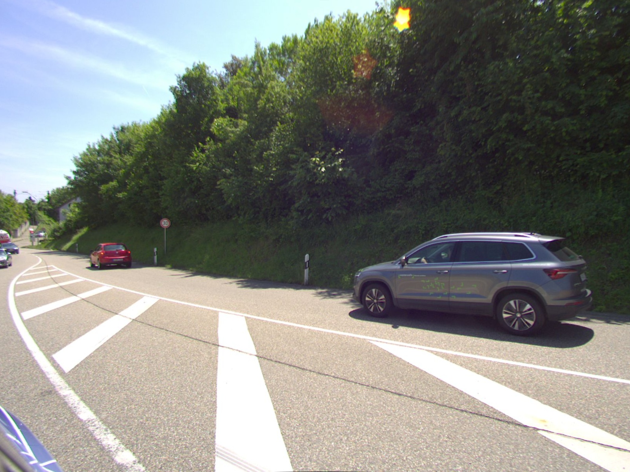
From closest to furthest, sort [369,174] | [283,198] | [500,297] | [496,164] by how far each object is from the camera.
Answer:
1. [500,297]
2. [496,164]
3. [369,174]
4. [283,198]

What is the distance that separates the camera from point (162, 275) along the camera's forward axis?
66.4ft

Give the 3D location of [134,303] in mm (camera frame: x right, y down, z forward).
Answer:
(-4919, 1776, 10867)

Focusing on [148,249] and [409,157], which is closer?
[409,157]

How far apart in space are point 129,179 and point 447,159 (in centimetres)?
3331

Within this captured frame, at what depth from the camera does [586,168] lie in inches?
394

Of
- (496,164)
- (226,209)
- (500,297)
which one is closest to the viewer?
(500,297)

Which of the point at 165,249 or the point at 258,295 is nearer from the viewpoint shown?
the point at 258,295

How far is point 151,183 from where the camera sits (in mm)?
32184

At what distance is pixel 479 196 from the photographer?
1223 centimetres

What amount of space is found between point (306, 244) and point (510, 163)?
26.8 ft

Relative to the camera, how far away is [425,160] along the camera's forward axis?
14628 millimetres

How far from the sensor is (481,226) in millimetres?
11403

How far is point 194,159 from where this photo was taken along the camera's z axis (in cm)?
2659

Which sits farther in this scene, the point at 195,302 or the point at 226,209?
the point at 226,209

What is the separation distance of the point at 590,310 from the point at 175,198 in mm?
25976

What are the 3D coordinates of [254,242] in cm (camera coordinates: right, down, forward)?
(-303, 34, 1980)

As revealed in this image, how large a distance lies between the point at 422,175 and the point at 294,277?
5932 mm

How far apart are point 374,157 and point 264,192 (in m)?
6.16

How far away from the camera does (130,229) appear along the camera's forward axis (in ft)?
132

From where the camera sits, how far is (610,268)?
5389 mm

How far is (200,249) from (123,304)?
12839 mm

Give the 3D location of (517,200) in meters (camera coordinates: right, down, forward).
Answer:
(5.96, -1.03, 11.39)
